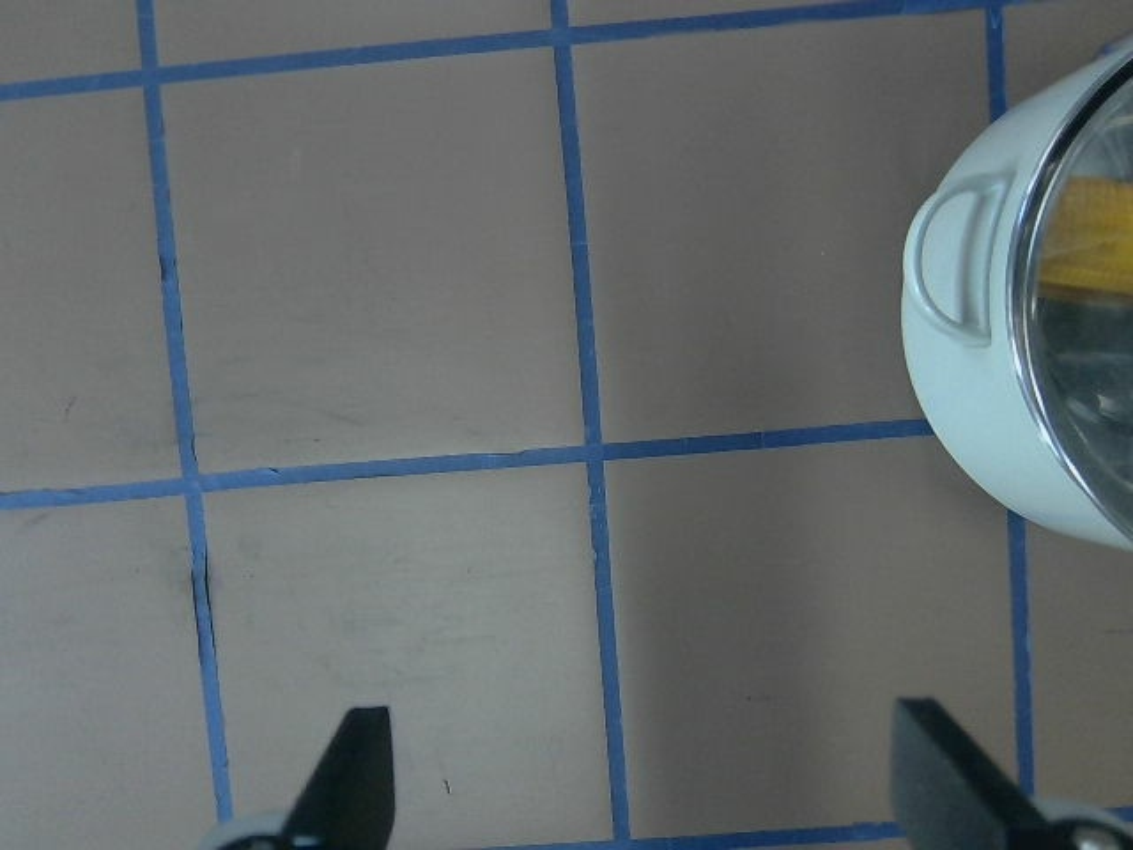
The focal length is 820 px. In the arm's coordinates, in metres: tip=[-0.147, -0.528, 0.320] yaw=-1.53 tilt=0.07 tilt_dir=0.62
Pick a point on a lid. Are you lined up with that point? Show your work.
Lid: pixel (1071, 310)
Where the gripper would land: (615, 502)
Gap right in the picture ≈ 0.226 m
Gap up in the picture ≈ 0.103 m
Picture right, in the arm's axes = (cos(yaw), sin(yaw)) = (cos(-1.53), sin(-1.53)) = (0.041, -0.999)
Picture up, in the arm's axes = (-sin(yaw), cos(yaw)) = (0.999, 0.041)
Move = gap right × picture right + gap up × picture up = 0.226 × (0.041, -0.999) + 0.103 × (0.999, 0.041) = (0.112, -0.222) m
Target = tip + move = (-0.147, -0.528) + (0.112, -0.222) = (-0.035, -0.750) m
Distance to move = √(0.112² + (-0.222)²) = 0.249 m
Lined up (within 0.02 m)? 0.249 ≥ 0.02, so no
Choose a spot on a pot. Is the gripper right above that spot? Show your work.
Pot: pixel (1017, 301)
Where the gripper would land: (615, 502)
Gap right in the picture ≈ 0.162 m
Gap up in the picture ≈ 0.099 m
Picture right, in the arm's axes = (cos(yaw), sin(yaw)) = (cos(-1.53), sin(-1.53)) = (0.041, -0.999)
Picture up, in the arm's axes = (-sin(yaw), cos(yaw)) = (0.999, 0.041)
Move = gap right × picture right + gap up × picture up = 0.162 × (0.041, -0.999) + 0.099 × (0.999, 0.041) = (0.106, -0.158) m
Target = tip + move = (-0.147, -0.528) + (0.106, -0.158) = (-0.041, -0.686) m
Distance to move = √(0.106² + (-0.158)²) = 0.190 m
Lined up (within 0.02 m)? 0.190 ≥ 0.02, so no
